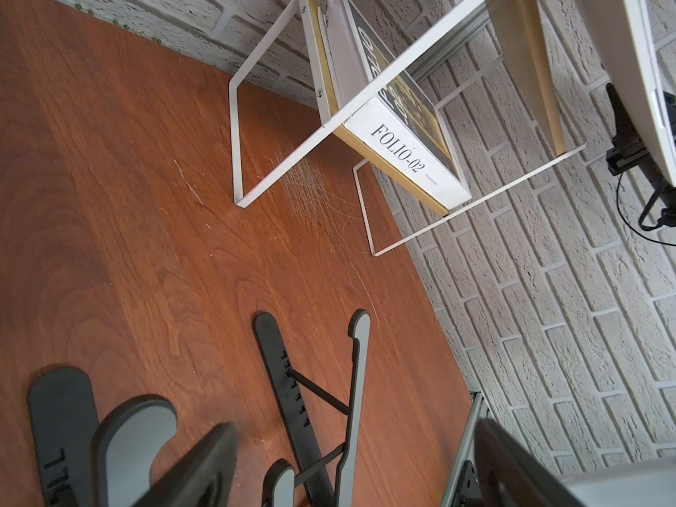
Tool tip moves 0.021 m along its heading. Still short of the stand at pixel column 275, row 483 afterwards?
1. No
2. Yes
2

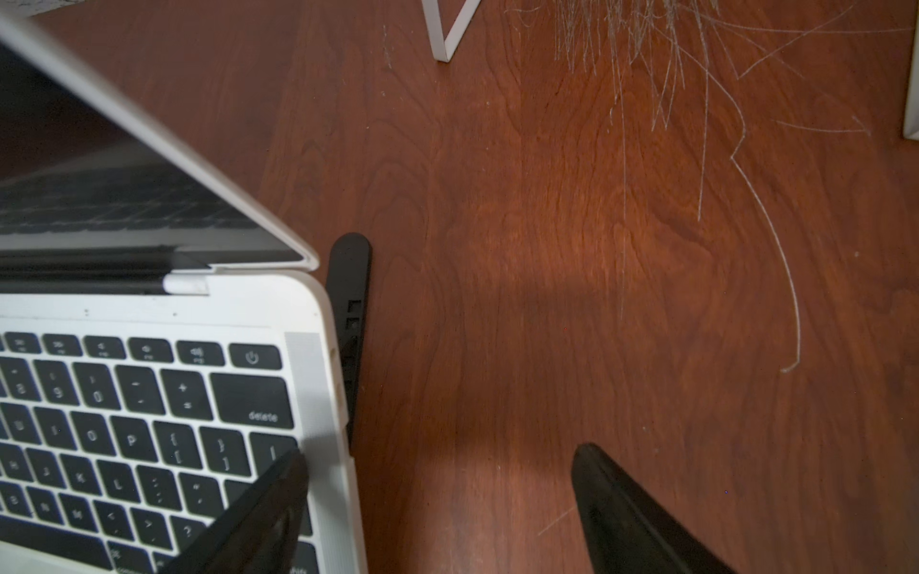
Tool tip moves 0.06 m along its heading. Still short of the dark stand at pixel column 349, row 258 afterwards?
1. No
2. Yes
2

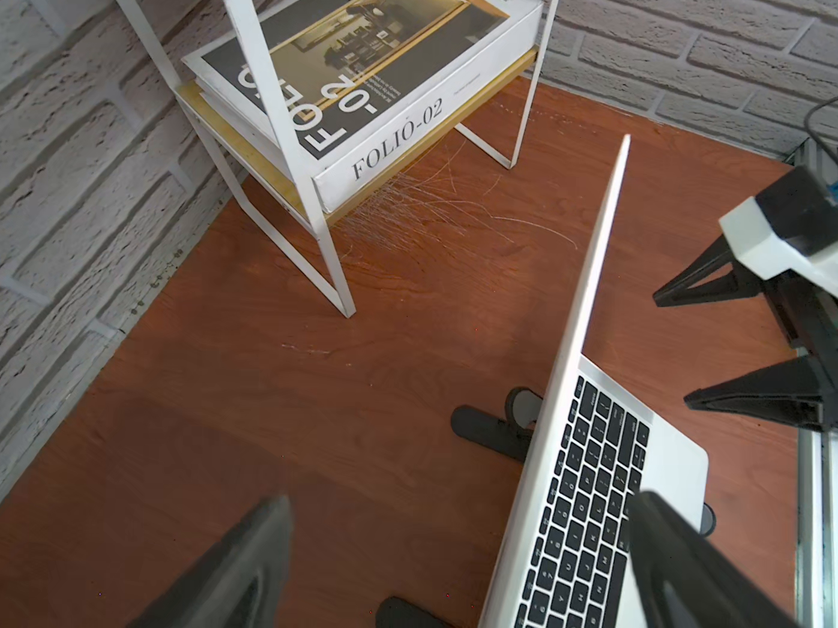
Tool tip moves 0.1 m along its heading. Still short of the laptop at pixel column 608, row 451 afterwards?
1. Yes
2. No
1

